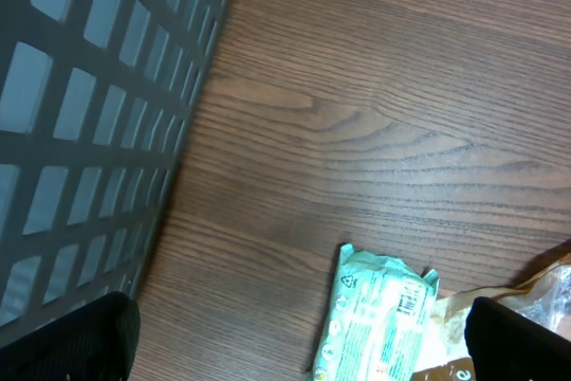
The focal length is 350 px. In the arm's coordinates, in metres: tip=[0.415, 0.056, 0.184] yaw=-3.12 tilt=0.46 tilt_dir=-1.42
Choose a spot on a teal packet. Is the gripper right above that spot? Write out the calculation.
Teal packet: at (384, 296)
Spot straight below the gripper: (310, 232)
Error right in the picture ≈ 0.056 m
Error up in the picture ≈ -0.045 m
Picture right, in the arm's axes = (cos(yaw), sin(yaw)) = (cos(-3.12), sin(-3.12)) = (-1.000, -0.022)
Picture up, in the arm's axes = (-sin(yaw), cos(yaw)) = (0.022, -1.000)
Move = error right × picture right + error up × picture up = 0.056 × (-1.000, -0.022) + (-0.045) × (0.022, -1.000) = (-0.057, 0.044) m
New position = tip + move = (0.415, 0.056) + (-0.057, 0.044) = (0.358, 0.100) m
Length of the move = √((-0.057)² + 0.044²) = 0.072 m
Lined up (within 0.02 m)? 0.072 ≥ 0.02, so no
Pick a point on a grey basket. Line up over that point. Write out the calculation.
Grey basket: at (83, 70)
Spot straight below the gripper: (310, 232)
Error right in the picture ≈ -0.081 m
Error up in the picture ≈ 0.078 m
Picture right, in the arm's axes = (cos(yaw), sin(yaw)) = (cos(-3.12), sin(-3.12)) = (-1.000, -0.022)
Picture up, in the arm's axes = (-sin(yaw), cos(yaw)) = (0.022, -1.000)
Move = error right × picture right + error up × picture up = -0.081 × (-1.000, -0.022) + 0.078 × (0.022, -1.000) = (0.083, -0.076) m
New position = tip + move = (0.415, 0.056) + (0.083, -0.076) = (0.498, -0.020) m
Length of the move = √(0.083² + (-0.076)²) = 0.113 m
Lined up before the move (within 0.02 m)? 0.113 ≥ 0.02, so no
